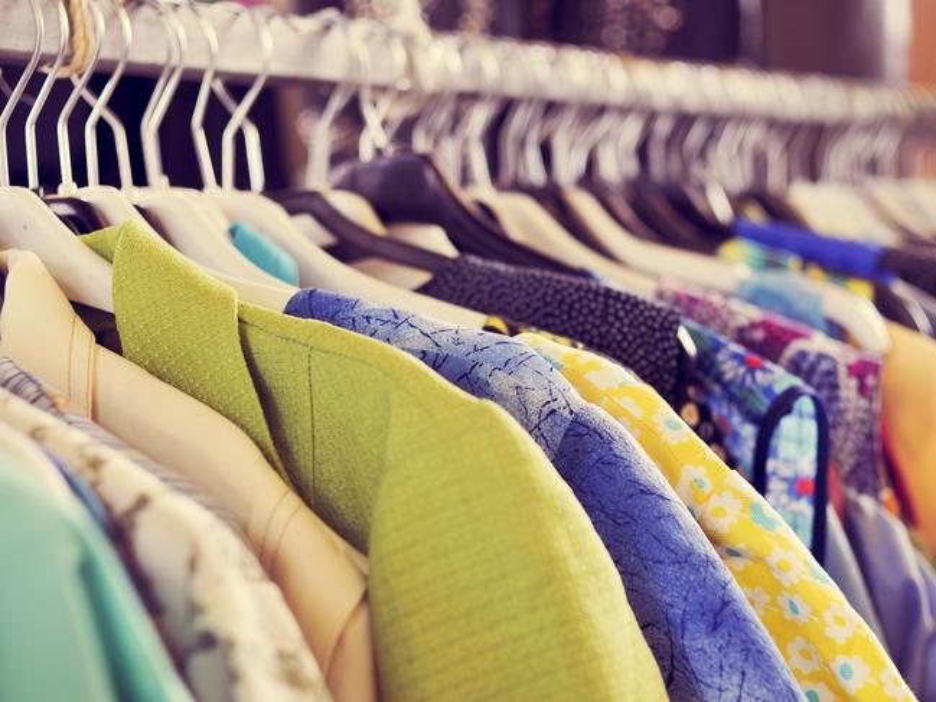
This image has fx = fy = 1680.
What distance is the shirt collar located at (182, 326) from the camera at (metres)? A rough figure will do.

0.91

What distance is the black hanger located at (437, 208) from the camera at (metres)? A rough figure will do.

1.20

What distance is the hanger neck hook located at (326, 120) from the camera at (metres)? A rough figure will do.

1.25

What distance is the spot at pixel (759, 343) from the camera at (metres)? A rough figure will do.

1.17

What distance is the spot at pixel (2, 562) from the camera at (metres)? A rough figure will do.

0.72

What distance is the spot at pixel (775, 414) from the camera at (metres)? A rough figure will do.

1.07

